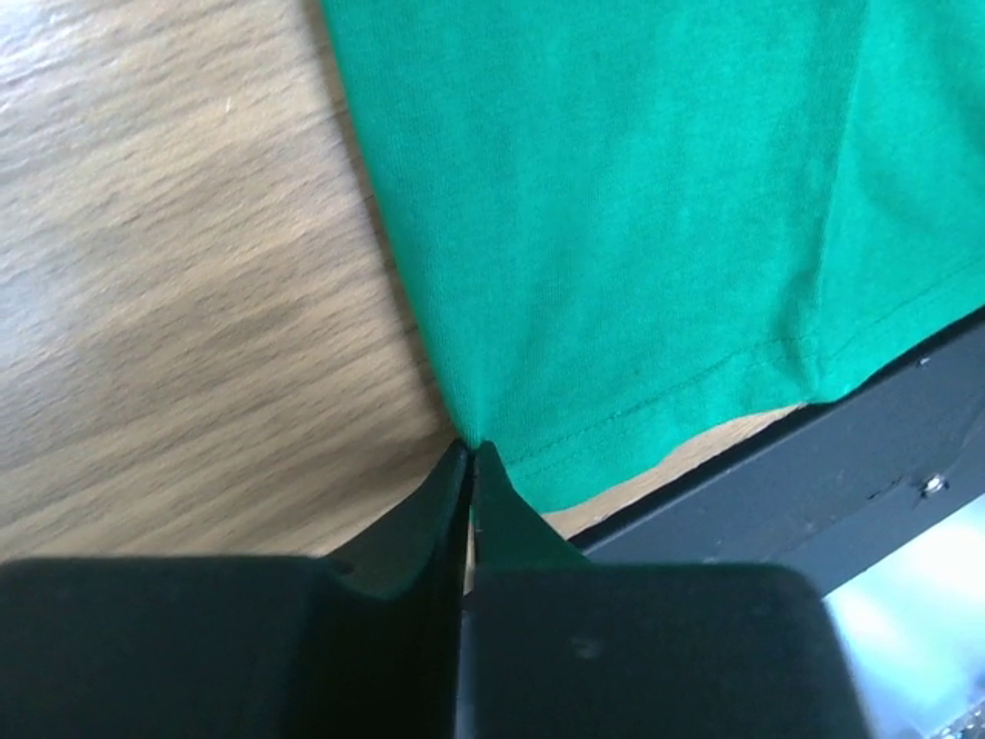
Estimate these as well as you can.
Prompt: whats the distance gripper tips -> the green cloth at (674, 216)
Response: 7.4 centimeters.

